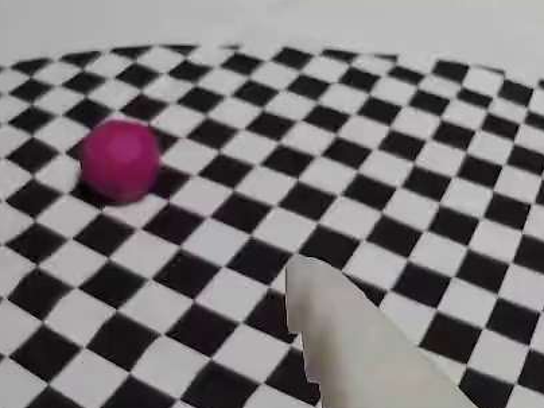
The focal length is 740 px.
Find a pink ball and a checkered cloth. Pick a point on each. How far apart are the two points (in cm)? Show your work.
Pink ball: at (120, 152), depth ≈ 29.5 cm
Checkered cloth: at (103, 341), depth ≈ 25.4 cm
Gap in the image plane ≈ 6.7 cm
Depth gap = 29.5 - 25.4 = 4.1 cm
Straight-line distance = √(gap in the image plane² + depth gap²) = √(6.7² + 4.1²) = 7.9 cm
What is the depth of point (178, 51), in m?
0.410
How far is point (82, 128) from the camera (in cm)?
35.3
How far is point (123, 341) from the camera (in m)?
0.254
